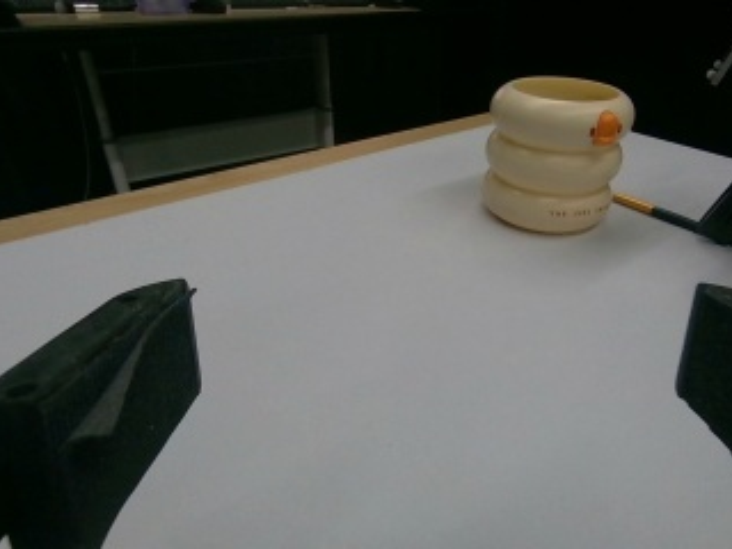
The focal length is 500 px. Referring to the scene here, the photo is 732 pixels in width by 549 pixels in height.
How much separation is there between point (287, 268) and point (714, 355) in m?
0.279

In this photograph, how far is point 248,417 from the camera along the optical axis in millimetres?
228

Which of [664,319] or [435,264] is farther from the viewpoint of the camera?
[435,264]

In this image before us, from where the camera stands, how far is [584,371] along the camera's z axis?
250 mm

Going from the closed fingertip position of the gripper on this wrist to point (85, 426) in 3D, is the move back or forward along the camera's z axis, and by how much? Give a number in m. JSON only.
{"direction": "back", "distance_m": 0.051}

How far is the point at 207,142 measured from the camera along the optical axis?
1.701 meters

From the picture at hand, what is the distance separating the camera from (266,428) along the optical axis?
0.223 m

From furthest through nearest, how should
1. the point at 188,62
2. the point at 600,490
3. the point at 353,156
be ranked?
1. the point at 188,62
2. the point at 353,156
3. the point at 600,490

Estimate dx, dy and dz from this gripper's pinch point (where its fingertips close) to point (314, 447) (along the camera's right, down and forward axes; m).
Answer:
(-0.037, 0.068, 0.102)

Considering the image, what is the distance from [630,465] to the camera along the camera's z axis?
0.203 m

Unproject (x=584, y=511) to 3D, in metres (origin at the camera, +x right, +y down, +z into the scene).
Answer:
(0.084, 0.091, 0.186)

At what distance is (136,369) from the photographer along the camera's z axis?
0.070 m

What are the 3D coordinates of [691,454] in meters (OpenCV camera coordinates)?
(0.141, 0.078, 0.207)

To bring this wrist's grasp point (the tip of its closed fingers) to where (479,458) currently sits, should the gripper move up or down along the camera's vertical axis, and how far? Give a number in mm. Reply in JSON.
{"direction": "down", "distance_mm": 71}

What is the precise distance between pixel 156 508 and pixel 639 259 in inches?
12.98

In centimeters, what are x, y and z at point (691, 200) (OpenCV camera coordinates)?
(29.1, -6.6, 42.7)

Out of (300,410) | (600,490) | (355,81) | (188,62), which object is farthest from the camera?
(355,81)

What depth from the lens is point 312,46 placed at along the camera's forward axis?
170.9 cm

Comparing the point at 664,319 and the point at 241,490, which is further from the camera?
the point at 664,319

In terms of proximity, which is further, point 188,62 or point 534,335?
point 188,62

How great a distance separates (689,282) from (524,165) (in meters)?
0.135

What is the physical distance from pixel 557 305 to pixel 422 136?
0.385 meters

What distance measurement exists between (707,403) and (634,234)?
0.331m

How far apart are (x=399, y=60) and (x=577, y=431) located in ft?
5.381

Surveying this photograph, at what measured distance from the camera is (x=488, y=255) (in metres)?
0.350

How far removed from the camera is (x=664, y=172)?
483mm

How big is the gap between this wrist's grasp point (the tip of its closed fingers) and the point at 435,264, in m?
0.231
